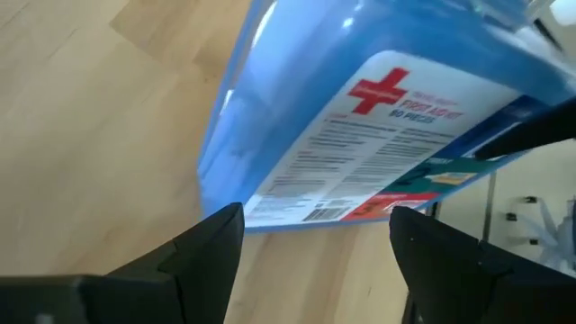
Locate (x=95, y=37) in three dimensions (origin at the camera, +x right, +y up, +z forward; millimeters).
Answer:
(-106, 69, 156)

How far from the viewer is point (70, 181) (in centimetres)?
14.1

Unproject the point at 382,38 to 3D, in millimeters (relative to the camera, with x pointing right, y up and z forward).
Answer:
(21, 28, 65)

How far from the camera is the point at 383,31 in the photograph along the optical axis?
6.4 centimetres

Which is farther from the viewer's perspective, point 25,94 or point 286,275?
point 286,275

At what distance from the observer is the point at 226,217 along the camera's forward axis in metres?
0.09

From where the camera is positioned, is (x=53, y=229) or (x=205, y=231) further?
(x=53, y=229)

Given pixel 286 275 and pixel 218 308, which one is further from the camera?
pixel 286 275

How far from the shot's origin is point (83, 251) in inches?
5.49

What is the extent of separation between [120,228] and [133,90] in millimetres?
75

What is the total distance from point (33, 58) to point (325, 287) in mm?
215

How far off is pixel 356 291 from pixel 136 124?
0.19 m

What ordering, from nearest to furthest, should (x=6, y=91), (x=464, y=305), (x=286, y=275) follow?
(x=464, y=305), (x=6, y=91), (x=286, y=275)

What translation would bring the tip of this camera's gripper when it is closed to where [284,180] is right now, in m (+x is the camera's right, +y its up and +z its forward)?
(-0.012, 0.013, 0.003)

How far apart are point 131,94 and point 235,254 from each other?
120 millimetres

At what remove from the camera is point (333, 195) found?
137mm

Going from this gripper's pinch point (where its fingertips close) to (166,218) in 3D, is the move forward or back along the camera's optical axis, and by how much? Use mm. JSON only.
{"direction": "forward", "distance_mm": 51}

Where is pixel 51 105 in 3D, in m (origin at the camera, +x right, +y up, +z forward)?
(-0.118, 0.029, 0.142)

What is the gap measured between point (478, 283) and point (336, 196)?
0.08 m

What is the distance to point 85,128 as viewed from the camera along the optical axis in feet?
0.48

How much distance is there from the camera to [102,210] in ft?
0.48

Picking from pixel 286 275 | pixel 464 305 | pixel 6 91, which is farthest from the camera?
pixel 286 275

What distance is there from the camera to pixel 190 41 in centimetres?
18.4

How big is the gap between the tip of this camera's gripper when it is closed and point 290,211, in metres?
0.03

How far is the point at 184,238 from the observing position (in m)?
0.07

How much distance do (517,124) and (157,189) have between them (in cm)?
16.8

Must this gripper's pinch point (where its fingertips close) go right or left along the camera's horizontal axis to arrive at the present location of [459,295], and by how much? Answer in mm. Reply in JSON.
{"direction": "right", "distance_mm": 30}
